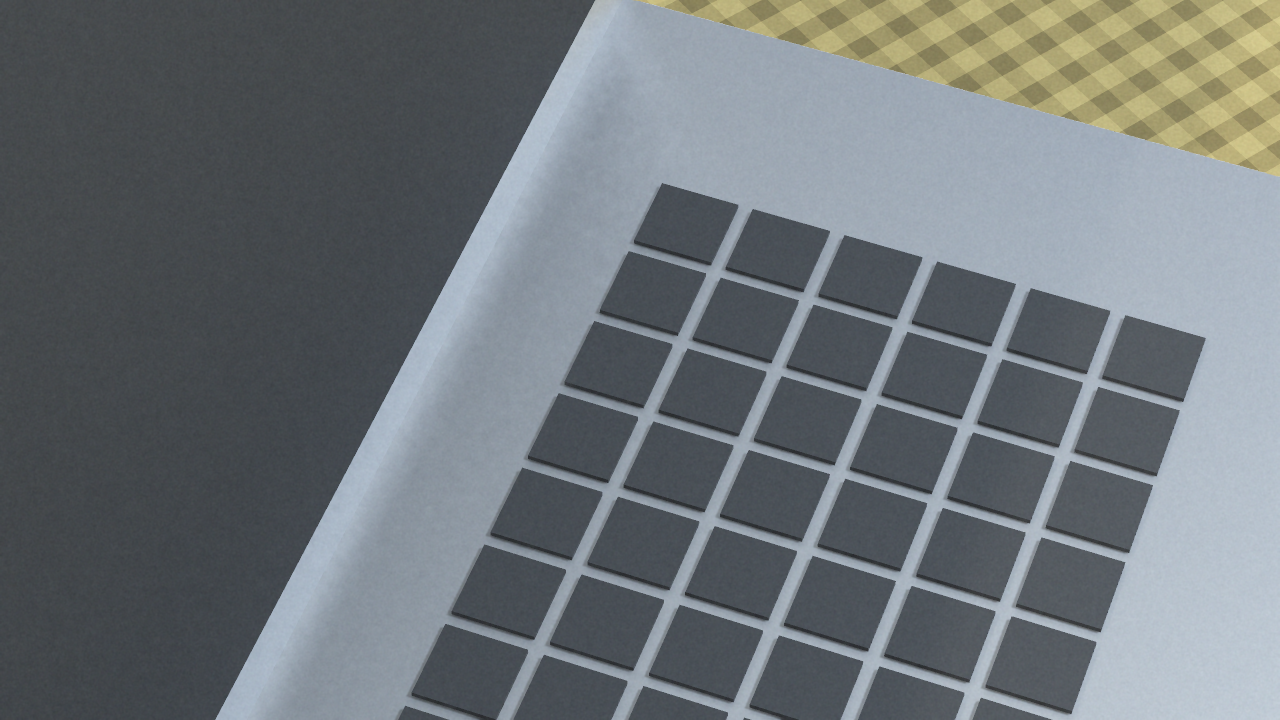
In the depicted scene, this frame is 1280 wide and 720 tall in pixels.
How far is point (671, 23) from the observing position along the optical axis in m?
0.794

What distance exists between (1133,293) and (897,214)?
1.93 inches

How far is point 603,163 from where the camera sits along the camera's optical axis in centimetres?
76.9

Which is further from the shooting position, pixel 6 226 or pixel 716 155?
pixel 716 155

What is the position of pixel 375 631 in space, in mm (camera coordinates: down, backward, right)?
(49, -696, -48)

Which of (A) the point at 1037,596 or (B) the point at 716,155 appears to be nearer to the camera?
(A) the point at 1037,596

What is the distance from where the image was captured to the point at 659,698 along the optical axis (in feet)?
2.254

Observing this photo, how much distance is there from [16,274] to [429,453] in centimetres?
13.2

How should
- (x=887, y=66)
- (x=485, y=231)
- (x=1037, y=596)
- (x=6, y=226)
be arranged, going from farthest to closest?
(x=887, y=66)
(x=485, y=231)
(x=1037, y=596)
(x=6, y=226)

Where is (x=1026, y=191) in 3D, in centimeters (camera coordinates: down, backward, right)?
(-3.3, -76.6, 7.7)

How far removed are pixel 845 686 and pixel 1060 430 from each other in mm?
72

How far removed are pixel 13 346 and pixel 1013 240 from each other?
0.228 m

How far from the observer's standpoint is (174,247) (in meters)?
0.649

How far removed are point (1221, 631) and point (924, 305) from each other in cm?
9.1

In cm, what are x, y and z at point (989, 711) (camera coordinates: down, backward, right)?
(6.2, -68.6, 6.2)

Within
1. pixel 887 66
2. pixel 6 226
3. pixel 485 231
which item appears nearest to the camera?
pixel 6 226

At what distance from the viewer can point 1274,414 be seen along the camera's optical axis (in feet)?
2.399

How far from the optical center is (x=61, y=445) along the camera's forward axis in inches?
24.55

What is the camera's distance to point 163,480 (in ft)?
2.139

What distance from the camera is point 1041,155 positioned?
2.534 ft

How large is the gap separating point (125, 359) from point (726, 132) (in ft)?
0.579

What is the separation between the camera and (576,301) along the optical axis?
2.449 ft
